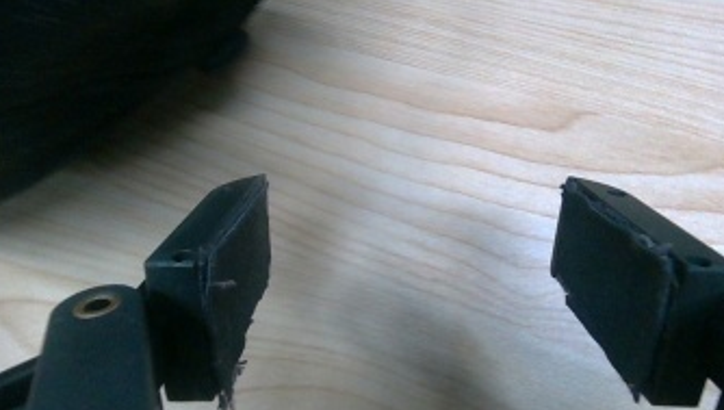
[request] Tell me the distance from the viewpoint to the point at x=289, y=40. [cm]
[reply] 18.9 cm
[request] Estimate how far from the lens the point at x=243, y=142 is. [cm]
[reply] 16.6 cm
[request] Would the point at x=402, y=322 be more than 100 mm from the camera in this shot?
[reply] yes
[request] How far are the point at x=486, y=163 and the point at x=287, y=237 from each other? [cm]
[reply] 7.1 cm
